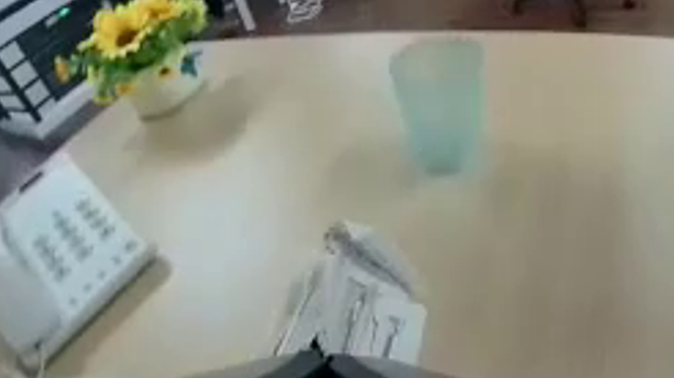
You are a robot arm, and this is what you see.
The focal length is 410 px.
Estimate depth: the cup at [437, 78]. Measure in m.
0.334 metres.
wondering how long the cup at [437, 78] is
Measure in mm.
121 millimetres.
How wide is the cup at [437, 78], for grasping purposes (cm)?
7.1 centimetres.
